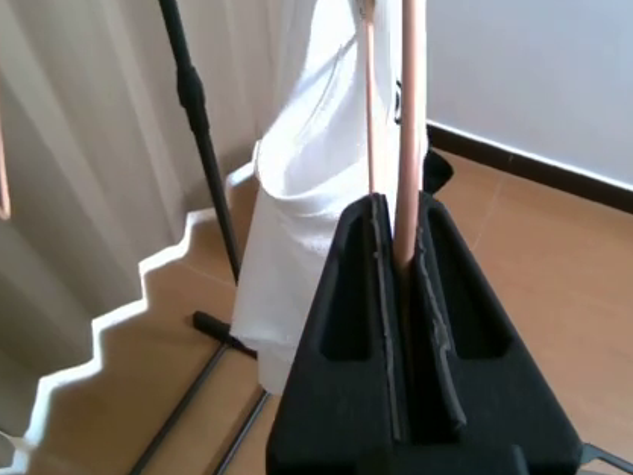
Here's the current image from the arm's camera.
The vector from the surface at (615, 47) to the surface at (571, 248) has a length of 58 cm.
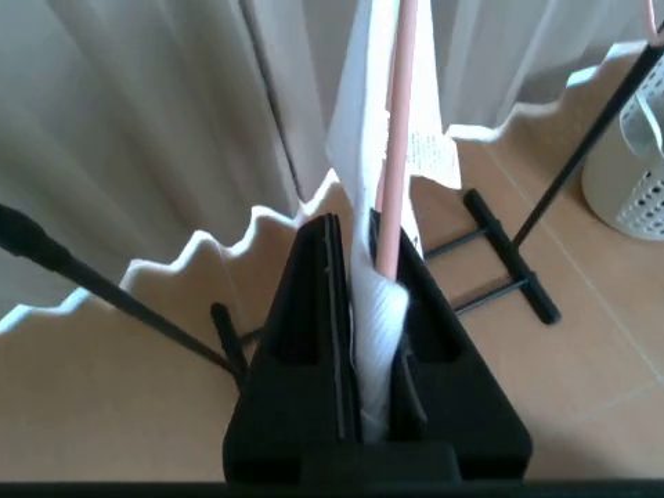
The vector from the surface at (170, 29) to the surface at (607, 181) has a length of 100 cm.
